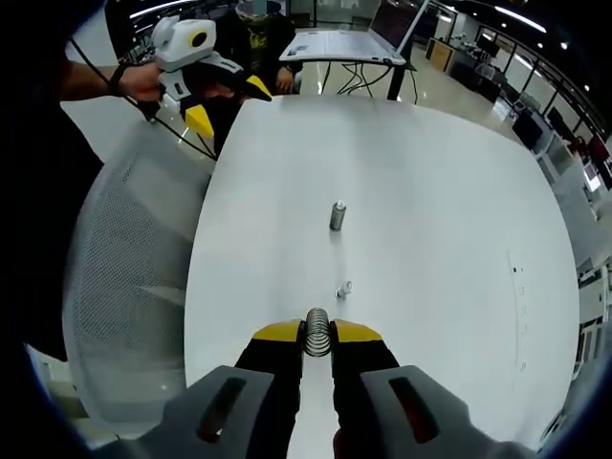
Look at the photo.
Seen from the camera, the thin coiled steel spring at x=317, y=332 lies at a depth of 0.11 m.
The depth of the spot at x=404, y=142 is 0.37 m.
The Euclidean distance from the thin coiled steel spring at x=317, y=332 to the spot at x=365, y=151 measures 0.33 m.
Seen from the camera, the spot at x=345, y=73 lies at a depth of 1.96 m.
